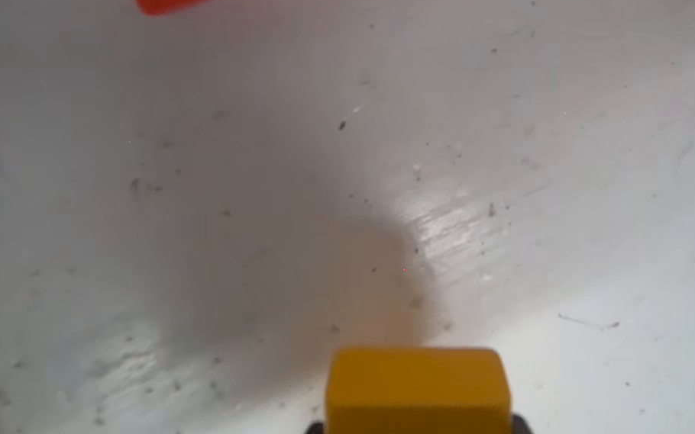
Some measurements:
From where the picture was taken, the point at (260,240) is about 10.1 cm away.
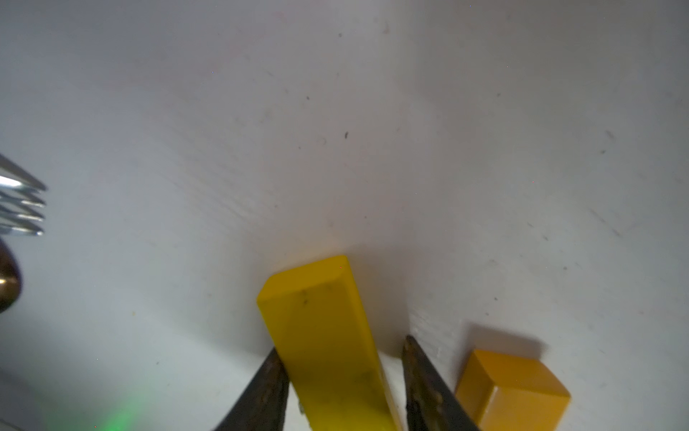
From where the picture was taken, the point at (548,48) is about 6.6 cm away.
